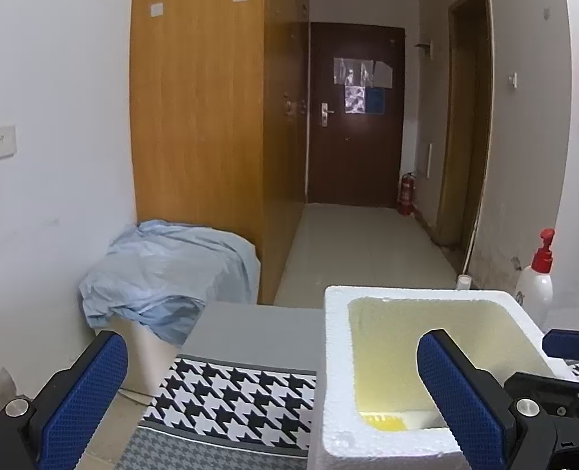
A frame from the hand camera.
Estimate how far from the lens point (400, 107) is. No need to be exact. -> Looks like 3.5 metres.
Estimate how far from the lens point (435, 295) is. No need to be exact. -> Looks like 0.3 metres.
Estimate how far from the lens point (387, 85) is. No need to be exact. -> Looks like 3.5 metres.
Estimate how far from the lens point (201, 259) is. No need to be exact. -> Looks like 1.2 metres.
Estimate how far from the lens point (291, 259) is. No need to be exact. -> Looks like 2.5 metres.
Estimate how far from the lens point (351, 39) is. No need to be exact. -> Looks like 3.3 metres.
